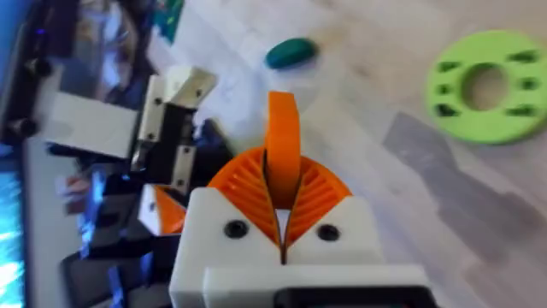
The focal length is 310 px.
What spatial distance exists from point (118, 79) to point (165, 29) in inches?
15.54

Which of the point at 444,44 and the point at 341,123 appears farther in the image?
the point at 341,123

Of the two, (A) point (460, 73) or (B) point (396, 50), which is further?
(B) point (396, 50)

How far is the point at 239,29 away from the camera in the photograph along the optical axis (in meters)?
0.565

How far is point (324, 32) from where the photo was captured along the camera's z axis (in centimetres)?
41.1

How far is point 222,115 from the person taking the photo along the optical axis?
597mm

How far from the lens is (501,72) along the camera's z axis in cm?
25.8

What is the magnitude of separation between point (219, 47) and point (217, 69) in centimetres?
4.4

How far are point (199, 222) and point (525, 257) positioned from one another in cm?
25.1

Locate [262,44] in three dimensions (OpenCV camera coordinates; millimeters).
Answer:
(-23, -172, 511)

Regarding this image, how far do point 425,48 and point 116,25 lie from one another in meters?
1.175

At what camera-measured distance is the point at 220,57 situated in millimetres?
614

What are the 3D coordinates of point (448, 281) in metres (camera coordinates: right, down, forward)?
(0.154, 0.119, 0.281)

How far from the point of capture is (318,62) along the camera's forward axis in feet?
1.365

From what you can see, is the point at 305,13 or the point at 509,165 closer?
the point at 509,165

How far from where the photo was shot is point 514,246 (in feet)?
0.806

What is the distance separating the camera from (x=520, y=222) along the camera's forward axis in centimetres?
24.3

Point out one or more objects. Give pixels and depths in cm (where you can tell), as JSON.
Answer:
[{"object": "wedge", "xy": [282, 128]}, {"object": "vegetable", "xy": [289, 52], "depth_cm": 41.5}]
